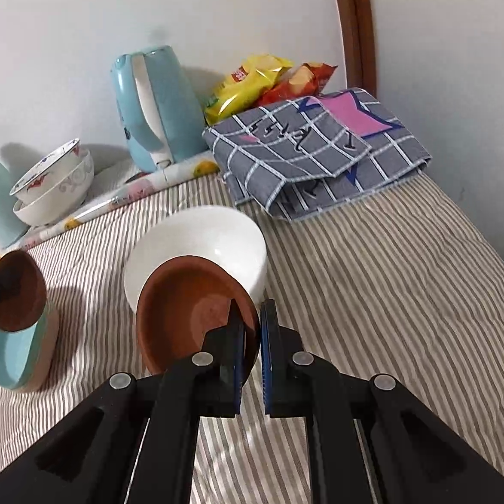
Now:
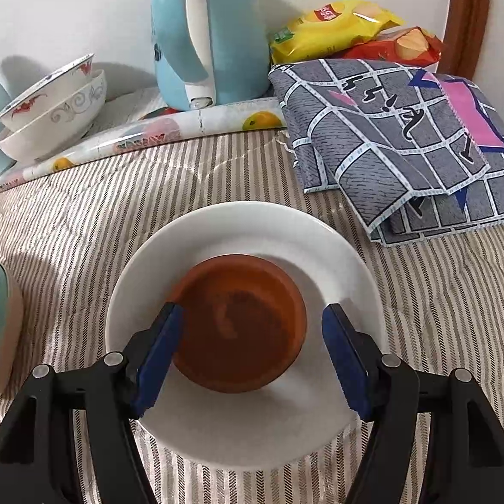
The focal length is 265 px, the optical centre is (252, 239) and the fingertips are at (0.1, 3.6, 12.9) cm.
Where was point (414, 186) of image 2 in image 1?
[288, 176]
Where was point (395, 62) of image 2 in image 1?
[287, 99]
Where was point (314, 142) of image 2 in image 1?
[232, 172]
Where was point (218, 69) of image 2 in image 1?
[170, 138]
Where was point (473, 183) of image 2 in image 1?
[359, 163]
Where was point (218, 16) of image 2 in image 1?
[162, 101]
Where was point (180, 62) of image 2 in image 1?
[143, 138]
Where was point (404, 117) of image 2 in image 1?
[296, 136]
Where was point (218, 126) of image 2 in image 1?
[177, 178]
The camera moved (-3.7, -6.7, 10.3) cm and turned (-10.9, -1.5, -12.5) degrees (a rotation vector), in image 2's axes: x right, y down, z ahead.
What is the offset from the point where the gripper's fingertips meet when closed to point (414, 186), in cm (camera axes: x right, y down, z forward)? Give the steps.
Match in image 1: (288, 176)
Lens distortion: too large to triangulate
Estimated depth ≈ 13.6 cm
Right of the camera ≈ 9.8 cm
Down from the camera ≈ -3.2 cm
From the fingertips = (right, down, depth) - fingertips = (9.8, -3.2, 13.6) - (0.1, 3.6, 12.9) = (9.7, -6.8, 0.7) cm
Between the fingers? no
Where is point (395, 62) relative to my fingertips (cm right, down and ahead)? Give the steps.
Match in image 1: (287, 99)
Lens distortion: too large to triangulate
Estimated depth ≈ 19.6 cm
Right of the camera ≈ 14.6 cm
Down from the camera ≈ -18.1 cm
From the fingertips = (right, down, depth) - fingertips = (14.6, -18.1, 19.6) - (0.1, 3.6, 12.9) = (14.5, -21.7, 6.7) cm
Between the fingers? no
